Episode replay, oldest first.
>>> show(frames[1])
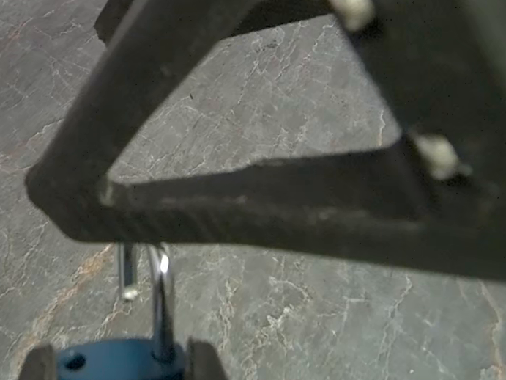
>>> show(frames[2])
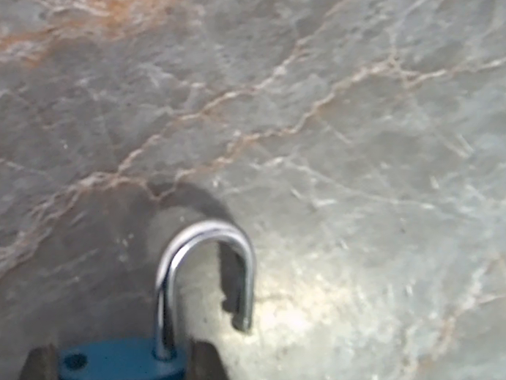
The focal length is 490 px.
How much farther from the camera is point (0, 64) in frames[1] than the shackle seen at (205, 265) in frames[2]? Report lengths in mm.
266 mm
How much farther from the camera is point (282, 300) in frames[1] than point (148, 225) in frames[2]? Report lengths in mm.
268 mm
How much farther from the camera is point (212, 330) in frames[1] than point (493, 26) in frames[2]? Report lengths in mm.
227 mm
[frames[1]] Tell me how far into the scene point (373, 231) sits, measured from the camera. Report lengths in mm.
76 mm
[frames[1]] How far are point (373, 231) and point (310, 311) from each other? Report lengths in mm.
305 mm
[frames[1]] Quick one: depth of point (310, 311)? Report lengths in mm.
373 mm
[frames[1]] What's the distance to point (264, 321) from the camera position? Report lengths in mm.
358 mm
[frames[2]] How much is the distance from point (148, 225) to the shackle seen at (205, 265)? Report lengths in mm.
14 mm
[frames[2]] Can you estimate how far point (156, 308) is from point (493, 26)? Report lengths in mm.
87 mm
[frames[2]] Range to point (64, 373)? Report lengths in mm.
91 mm
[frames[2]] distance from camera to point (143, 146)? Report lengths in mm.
97 mm
